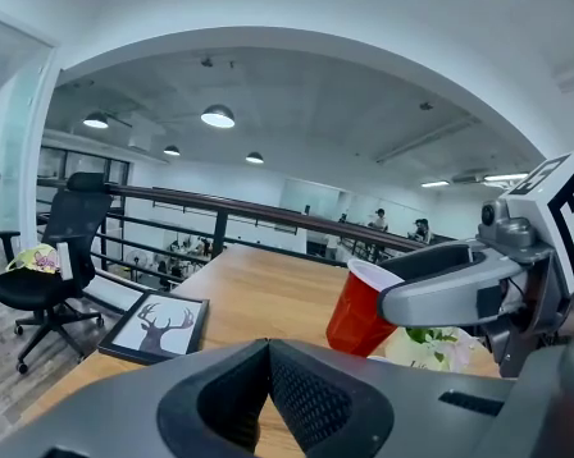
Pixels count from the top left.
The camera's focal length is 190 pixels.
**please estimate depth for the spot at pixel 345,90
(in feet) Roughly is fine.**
Its depth is about 11 feet.

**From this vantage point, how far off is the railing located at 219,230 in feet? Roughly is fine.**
4 feet or so.

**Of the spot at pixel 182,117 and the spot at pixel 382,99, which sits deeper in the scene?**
The spot at pixel 182,117, I'd say.

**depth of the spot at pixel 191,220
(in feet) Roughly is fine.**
About 20 feet from the camera.

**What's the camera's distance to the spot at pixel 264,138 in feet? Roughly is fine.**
That's 18 feet.

